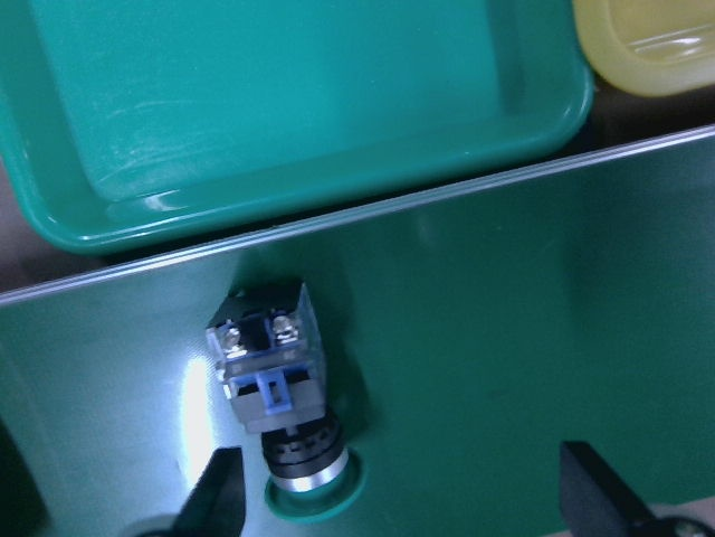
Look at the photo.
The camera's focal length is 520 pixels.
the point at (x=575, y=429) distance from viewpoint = 20.5 cm
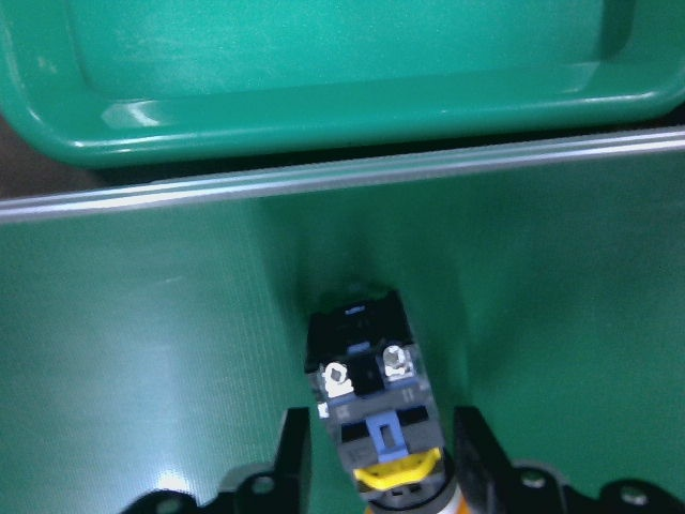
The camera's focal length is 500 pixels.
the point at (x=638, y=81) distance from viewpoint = 17.9 cm
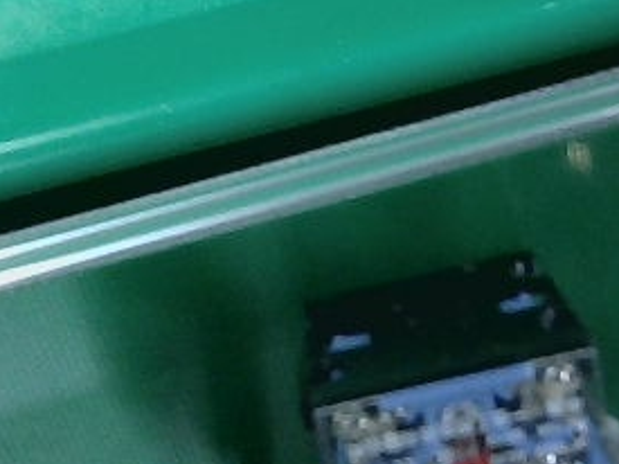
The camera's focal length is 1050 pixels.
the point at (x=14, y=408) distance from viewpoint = 16.3 cm
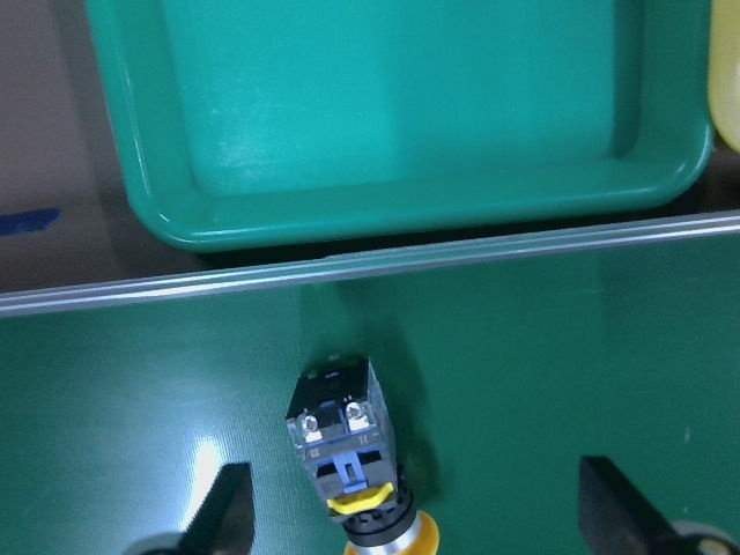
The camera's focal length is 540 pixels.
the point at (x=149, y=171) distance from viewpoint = 22.9 cm
